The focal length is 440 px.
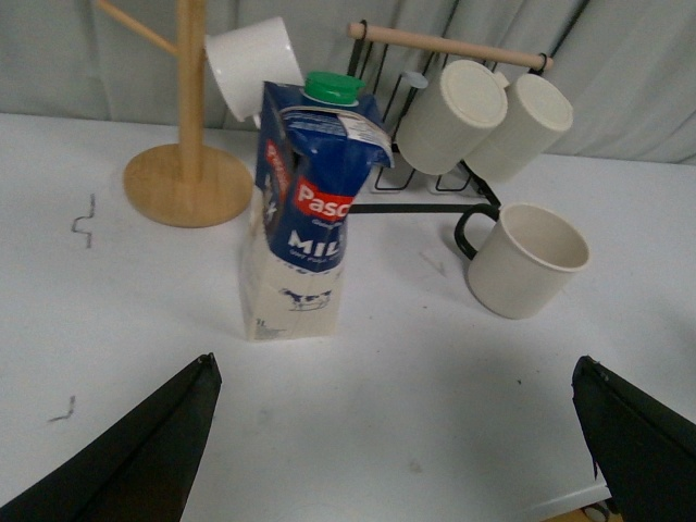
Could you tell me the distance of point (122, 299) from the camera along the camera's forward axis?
0.345 m

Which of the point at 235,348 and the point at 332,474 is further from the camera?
the point at 235,348

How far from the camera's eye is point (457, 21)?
1.599ft

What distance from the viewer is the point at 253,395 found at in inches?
12.66

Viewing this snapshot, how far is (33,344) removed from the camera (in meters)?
0.304

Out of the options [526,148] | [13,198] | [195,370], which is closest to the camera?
[195,370]

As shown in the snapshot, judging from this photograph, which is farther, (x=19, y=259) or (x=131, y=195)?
(x=131, y=195)

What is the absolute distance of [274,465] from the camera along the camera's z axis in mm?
293

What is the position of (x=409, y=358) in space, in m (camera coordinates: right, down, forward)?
(0.054, 0.080, 0.380)

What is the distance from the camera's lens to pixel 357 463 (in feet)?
1.012

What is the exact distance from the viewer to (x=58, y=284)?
33.9 centimetres

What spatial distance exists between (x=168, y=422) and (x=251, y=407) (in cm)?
25.3

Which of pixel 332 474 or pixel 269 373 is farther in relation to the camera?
pixel 269 373

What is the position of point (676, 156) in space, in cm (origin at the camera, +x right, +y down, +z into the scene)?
(62.3, -21.0, 81.4)

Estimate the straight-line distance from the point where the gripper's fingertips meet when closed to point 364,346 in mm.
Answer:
278

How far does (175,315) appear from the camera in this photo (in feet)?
1.141

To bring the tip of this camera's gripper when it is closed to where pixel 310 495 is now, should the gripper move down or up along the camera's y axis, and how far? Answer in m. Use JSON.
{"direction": "down", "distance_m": 0.130}

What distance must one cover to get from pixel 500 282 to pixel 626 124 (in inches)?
19.27

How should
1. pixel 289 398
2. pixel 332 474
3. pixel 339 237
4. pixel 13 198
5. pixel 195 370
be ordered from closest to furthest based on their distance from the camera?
pixel 195 370
pixel 339 237
pixel 332 474
pixel 289 398
pixel 13 198

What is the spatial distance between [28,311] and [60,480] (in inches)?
12.69

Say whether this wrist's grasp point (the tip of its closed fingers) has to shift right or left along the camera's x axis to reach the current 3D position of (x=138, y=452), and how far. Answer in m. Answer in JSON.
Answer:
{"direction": "left", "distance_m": 0.042}

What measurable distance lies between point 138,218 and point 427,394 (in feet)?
1.008

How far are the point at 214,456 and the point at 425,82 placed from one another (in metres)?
0.350

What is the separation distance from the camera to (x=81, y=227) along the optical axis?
0.382 meters

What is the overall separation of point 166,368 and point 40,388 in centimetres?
7.8

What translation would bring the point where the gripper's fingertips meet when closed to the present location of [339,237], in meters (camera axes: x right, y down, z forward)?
(-0.013, -0.038, 0.144)

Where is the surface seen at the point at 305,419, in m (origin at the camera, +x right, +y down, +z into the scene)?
(-0.032, 0.112, 0.320)
